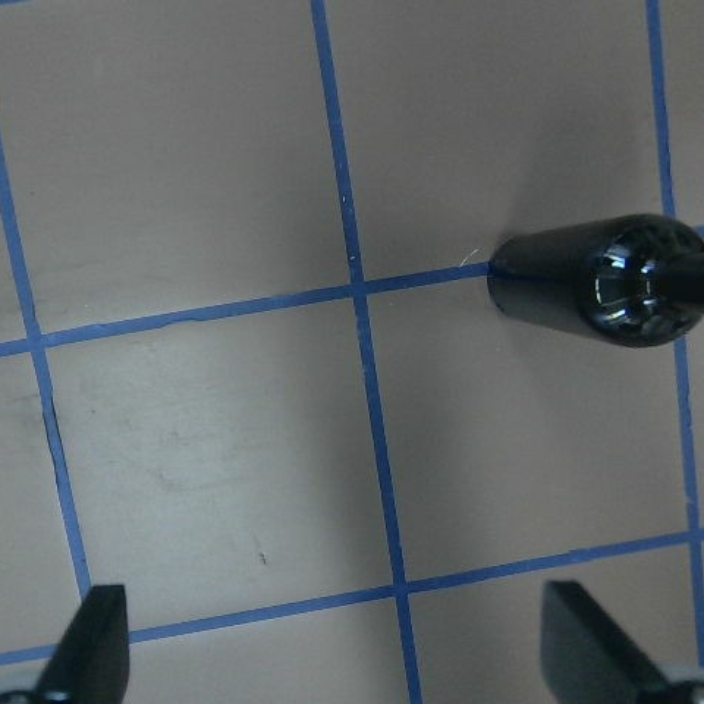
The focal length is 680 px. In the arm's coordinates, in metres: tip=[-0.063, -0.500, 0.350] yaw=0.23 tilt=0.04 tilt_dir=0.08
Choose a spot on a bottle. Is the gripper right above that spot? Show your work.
Bottle: pixel (632, 279)
Going straight down, the gripper lands at: (275, 378)
Gap right in the picture ≈ 0.176 m
Gap up in the picture ≈ 0.073 m
Picture right, in the arm's axes = (cos(yaw), sin(yaw)) = (cos(0.23), sin(0.23)) = (0.974, 0.228)
Picture up, in the arm's axes = (-sin(yaw), cos(yaw)) = (-0.228, 0.974)
Move = gap right × picture right + gap up × picture up = 0.176 × (0.974, 0.228) + 0.073 × (-0.228, 0.974) = (0.155, 0.111) m
Target = tip + move = (-0.063, -0.500) + (0.155, 0.111) = (0.092, -0.389) m
Length of the move = √(0.155² + 0.111²) = 0.191 m
Lined up (within 0.02 m)? 0.191 ≥ 0.02, so no
